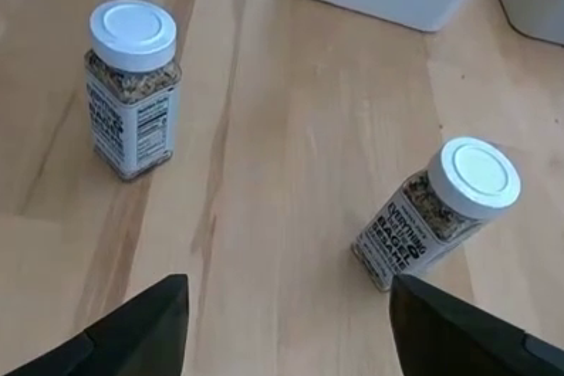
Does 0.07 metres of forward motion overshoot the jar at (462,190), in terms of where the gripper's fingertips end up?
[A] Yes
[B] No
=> B
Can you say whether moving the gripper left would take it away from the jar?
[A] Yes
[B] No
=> A
